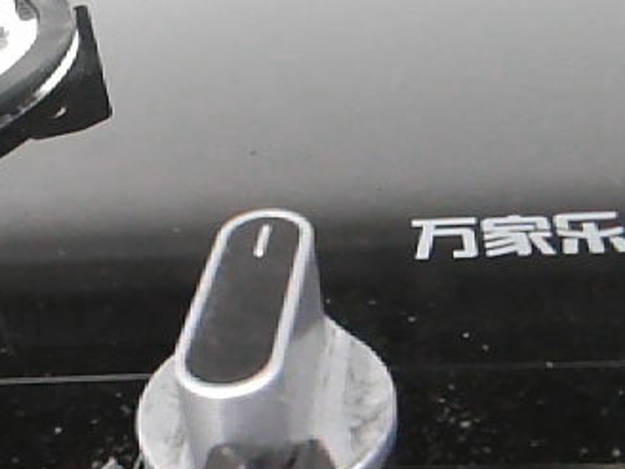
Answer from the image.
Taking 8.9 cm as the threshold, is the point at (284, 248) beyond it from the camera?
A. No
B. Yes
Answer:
B
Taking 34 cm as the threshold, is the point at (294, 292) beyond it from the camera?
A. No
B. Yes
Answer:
A
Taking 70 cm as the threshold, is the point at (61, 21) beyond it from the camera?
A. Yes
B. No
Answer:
B
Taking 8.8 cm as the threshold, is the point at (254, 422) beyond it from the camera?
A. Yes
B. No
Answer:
A
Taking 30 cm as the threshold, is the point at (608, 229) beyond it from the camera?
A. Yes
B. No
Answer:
B
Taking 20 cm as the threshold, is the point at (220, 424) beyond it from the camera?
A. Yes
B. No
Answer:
B
